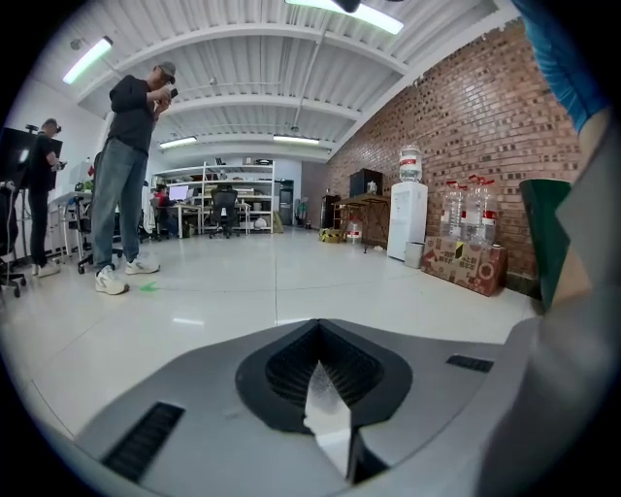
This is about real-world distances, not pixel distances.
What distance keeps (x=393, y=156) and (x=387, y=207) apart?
31.46 inches

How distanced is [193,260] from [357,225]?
2.298 m

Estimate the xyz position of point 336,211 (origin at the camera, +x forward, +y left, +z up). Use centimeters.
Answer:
(349.1, -54.1, 78.7)

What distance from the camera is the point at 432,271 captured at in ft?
3.395

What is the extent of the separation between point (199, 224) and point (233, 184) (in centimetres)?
144.7

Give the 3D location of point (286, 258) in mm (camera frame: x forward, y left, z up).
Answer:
(1450, 271, -152)

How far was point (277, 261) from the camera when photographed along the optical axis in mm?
1325

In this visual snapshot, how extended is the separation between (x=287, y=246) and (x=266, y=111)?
3212mm

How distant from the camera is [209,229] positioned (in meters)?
3.643

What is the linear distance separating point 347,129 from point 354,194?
8.266 feet

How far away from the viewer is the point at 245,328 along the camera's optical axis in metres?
0.445

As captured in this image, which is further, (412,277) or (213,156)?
(213,156)

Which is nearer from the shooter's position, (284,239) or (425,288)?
(425,288)

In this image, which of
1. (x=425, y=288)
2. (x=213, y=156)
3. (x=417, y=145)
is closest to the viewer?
(x=425, y=288)

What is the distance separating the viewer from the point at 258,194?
12.780 ft

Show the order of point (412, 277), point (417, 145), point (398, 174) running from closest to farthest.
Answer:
point (412, 277), point (417, 145), point (398, 174)

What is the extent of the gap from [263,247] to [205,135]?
13.729 feet

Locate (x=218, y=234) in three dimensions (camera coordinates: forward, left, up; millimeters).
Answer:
(3340, 2403, 231)

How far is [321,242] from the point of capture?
279.8 centimetres

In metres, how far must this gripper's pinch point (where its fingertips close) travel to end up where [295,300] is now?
0.605

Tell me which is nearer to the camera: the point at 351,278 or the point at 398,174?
the point at 351,278

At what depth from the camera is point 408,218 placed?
1368mm

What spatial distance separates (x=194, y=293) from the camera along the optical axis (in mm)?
618

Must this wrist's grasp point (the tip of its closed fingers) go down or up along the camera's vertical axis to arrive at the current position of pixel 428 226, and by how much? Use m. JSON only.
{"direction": "up", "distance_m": 0.251}

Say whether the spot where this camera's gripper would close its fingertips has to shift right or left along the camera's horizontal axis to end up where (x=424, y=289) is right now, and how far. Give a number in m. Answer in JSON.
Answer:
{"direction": "right", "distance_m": 0.686}

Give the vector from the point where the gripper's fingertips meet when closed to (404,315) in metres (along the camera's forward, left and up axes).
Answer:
(0.422, -0.377, -0.256)

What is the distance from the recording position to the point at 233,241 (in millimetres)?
2413
